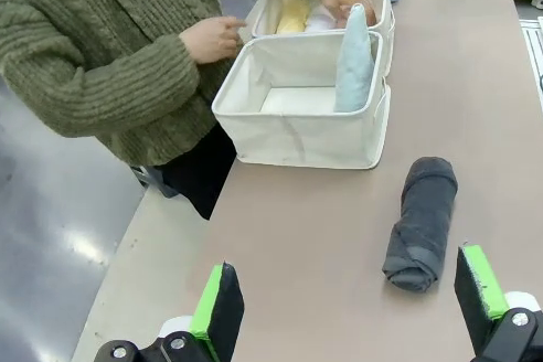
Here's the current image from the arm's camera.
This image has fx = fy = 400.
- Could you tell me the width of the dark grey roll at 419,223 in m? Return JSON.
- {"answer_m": 0.072}
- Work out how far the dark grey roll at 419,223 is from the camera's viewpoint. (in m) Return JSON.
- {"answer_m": 0.530}
